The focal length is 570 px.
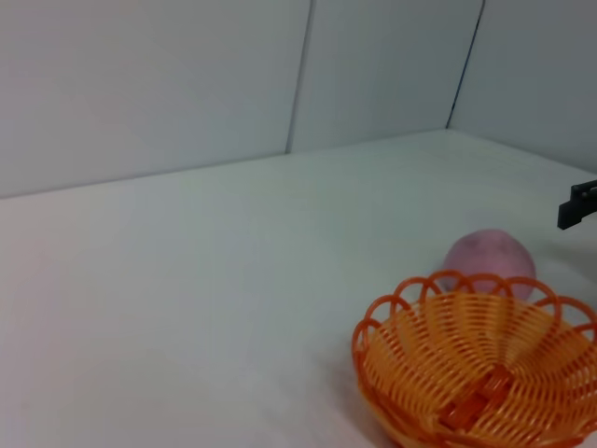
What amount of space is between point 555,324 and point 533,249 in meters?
0.186

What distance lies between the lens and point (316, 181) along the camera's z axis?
584 mm

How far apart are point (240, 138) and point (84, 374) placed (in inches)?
13.69

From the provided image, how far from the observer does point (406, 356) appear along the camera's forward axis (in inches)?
12.14

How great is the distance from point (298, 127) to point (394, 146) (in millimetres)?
172

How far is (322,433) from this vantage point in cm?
26.9

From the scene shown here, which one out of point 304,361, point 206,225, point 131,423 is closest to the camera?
point 131,423

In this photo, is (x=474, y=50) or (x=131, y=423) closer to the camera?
(x=131, y=423)

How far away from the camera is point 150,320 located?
32.9 centimetres

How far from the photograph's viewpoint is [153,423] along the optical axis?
0.852 ft

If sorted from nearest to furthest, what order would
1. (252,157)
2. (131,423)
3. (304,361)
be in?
(131,423) → (304,361) → (252,157)

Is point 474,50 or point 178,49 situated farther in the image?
point 474,50

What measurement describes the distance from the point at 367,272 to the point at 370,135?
0.356m

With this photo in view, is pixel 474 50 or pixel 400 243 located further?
pixel 474 50

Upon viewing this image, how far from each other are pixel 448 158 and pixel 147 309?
51.1cm

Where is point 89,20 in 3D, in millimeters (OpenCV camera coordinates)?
(-151, -154, 427)

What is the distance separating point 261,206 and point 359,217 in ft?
0.296

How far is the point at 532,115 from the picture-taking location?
0.799 m

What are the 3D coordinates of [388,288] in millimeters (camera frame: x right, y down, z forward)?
(69, 44, 405)

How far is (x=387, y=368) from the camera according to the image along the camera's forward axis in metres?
0.295

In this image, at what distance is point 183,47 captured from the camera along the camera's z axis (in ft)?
1.612

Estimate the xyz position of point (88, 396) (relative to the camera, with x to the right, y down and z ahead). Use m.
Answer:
(-0.095, 0.079, 0.269)

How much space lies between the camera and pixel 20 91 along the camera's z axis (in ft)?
1.370
